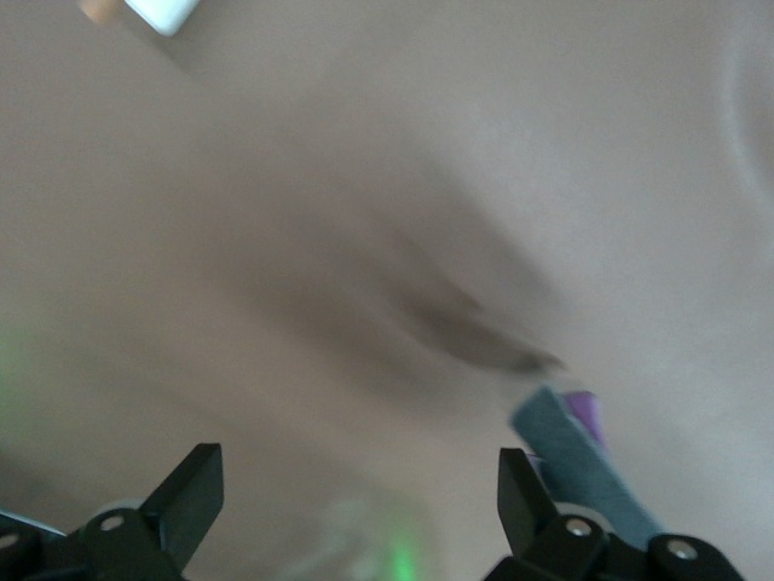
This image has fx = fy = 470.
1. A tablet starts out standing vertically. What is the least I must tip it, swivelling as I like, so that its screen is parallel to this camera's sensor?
roughly 57 deg
